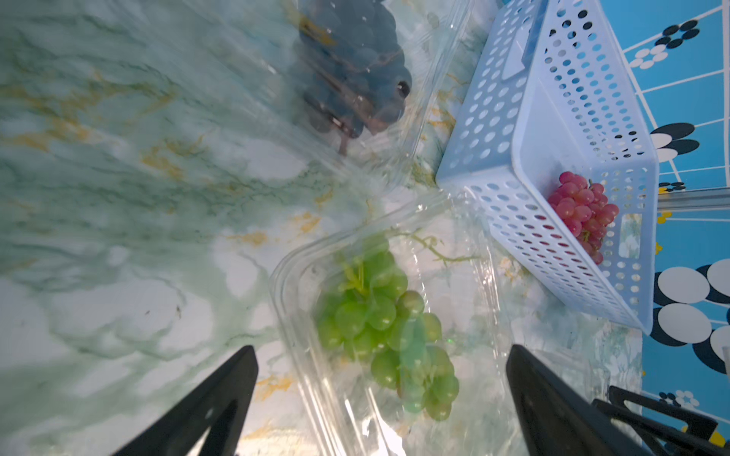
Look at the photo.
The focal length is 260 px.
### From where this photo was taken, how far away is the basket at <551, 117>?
Approximately 0.370 m

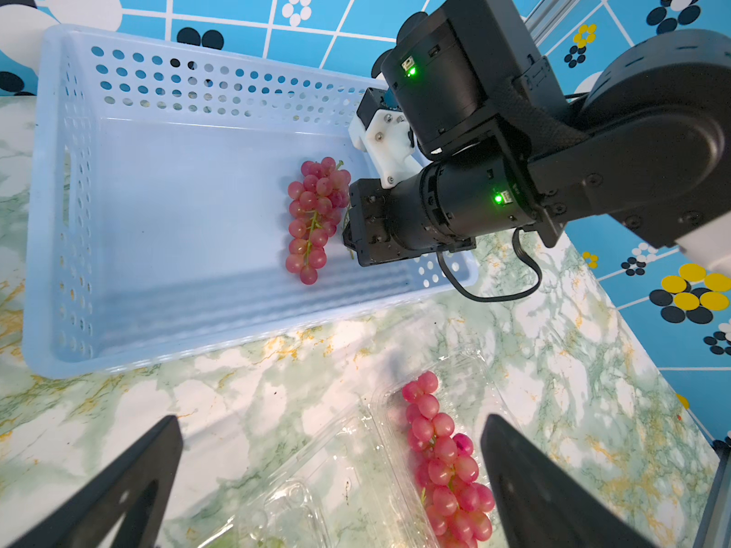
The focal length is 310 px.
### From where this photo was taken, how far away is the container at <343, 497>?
Approximately 0.256 m

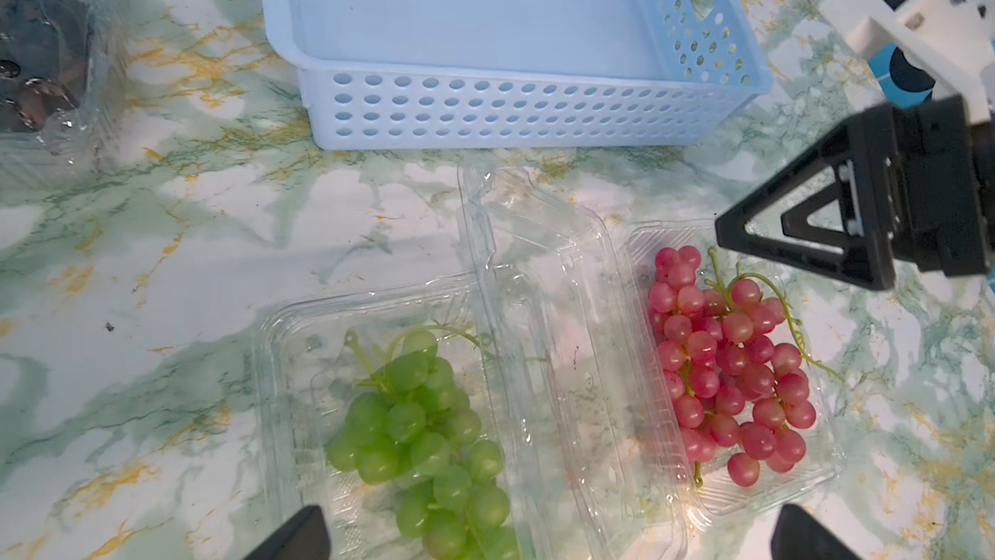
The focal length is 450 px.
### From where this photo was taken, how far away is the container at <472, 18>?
Approximately 0.368 m

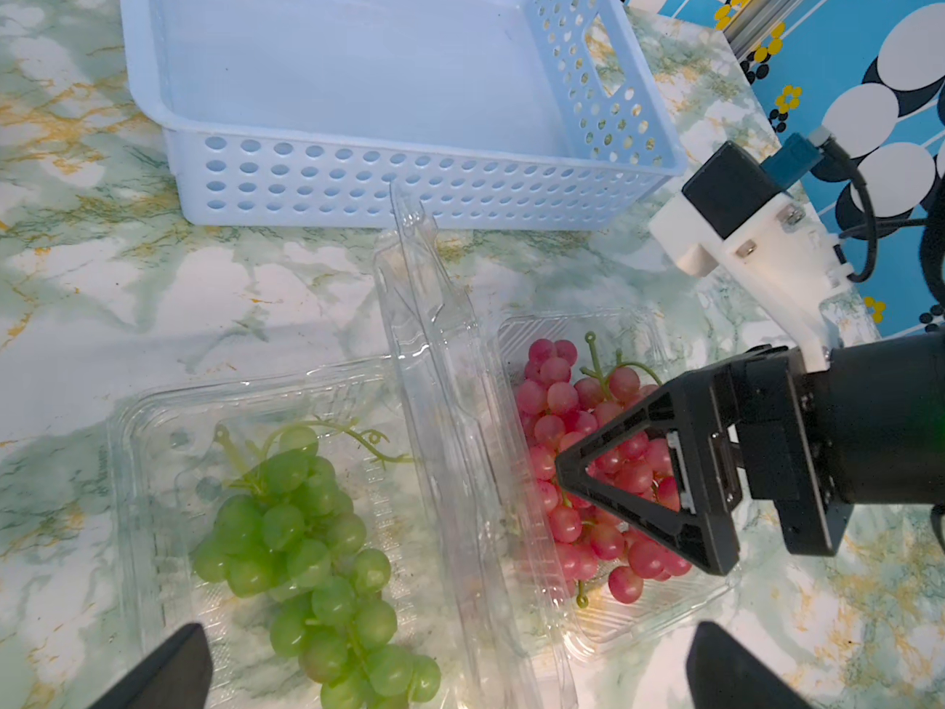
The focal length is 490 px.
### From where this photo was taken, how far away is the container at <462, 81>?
Approximately 0.405 m

